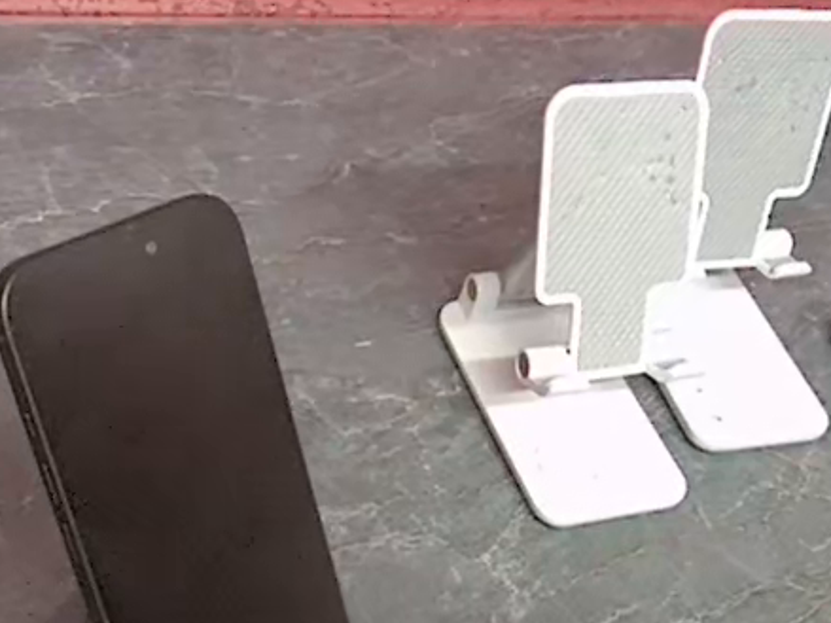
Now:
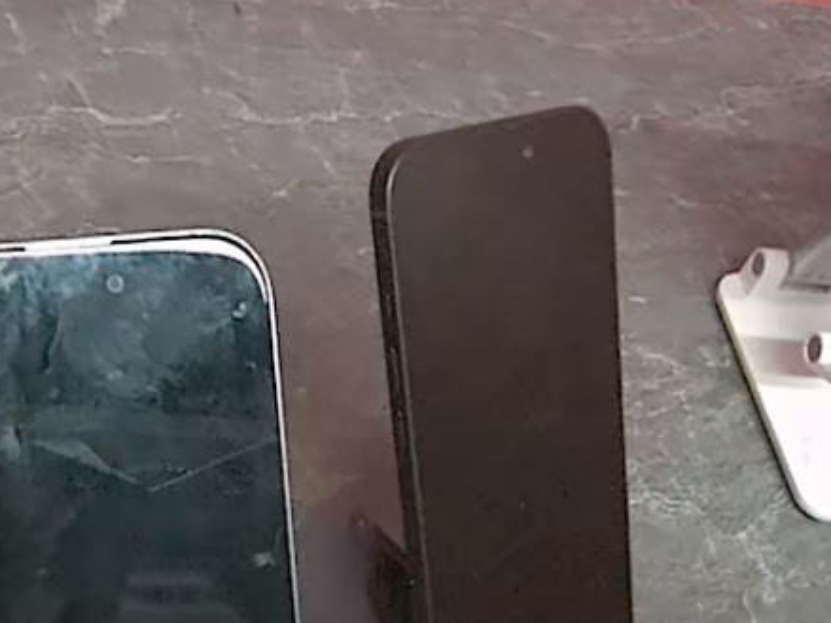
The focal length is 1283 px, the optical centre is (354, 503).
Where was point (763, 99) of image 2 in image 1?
[472, 124]
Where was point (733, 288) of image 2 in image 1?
[455, 316]
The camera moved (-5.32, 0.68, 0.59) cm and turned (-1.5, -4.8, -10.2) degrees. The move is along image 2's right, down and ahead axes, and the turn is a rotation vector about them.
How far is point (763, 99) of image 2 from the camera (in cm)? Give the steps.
In image 1: (472, 124)
Lens distortion: small, but non-square pixels can throw off triangulation
Depth: about 60.2 cm
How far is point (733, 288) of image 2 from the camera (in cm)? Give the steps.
In image 1: (455, 316)
Lens distortion: small, but non-square pixels can throw off triangulation
Depth: about 50.8 cm
